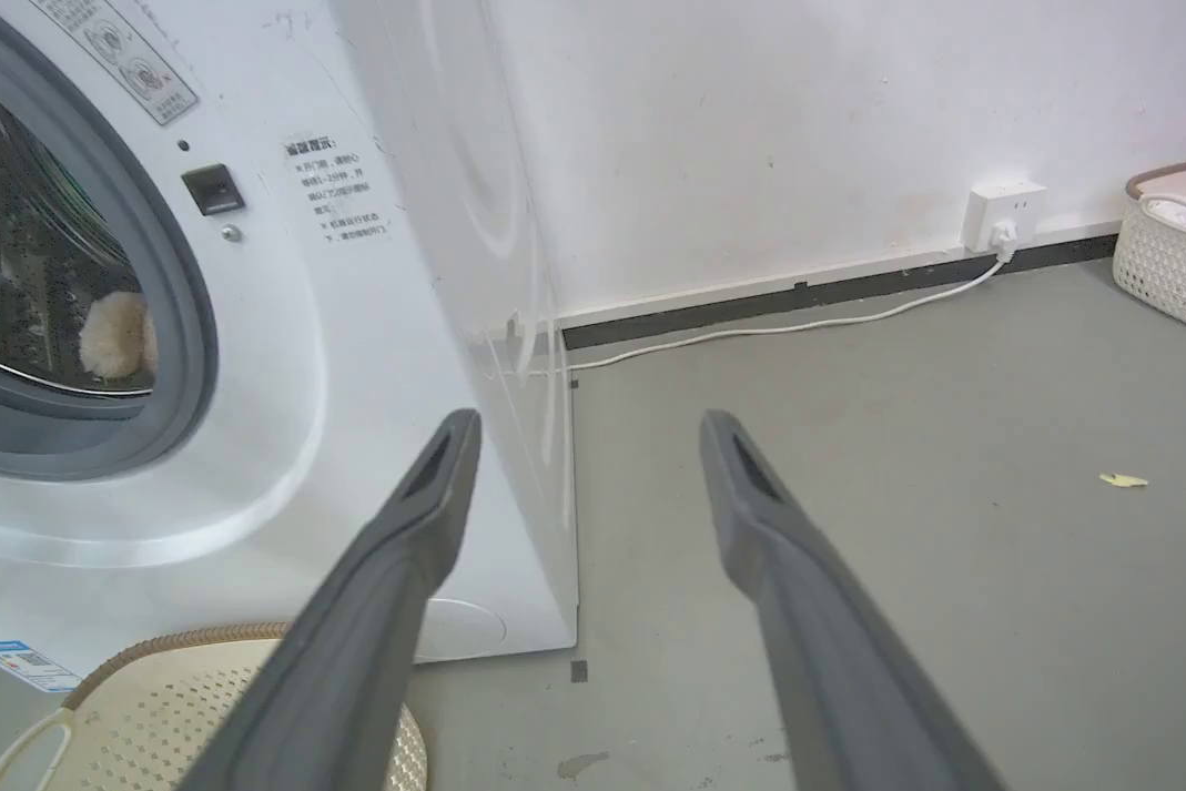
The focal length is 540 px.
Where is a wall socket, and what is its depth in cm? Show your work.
Location: (1000, 210)
Opposite edges: (965, 209), (1038, 224)
Size in pixels = sqrt((1038 - 965)^2 + (224 - 209)^2) = 75 px
Actual size: about 11.0 cm
Depth = focal length * actual size / size in pixels = 540 * 11.0 / 75 = 79.2 cm
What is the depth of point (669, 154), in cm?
74.7
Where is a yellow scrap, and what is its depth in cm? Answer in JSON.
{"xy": [1122, 479], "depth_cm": 56.2}
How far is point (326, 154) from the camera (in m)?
0.235
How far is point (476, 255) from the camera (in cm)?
36.5
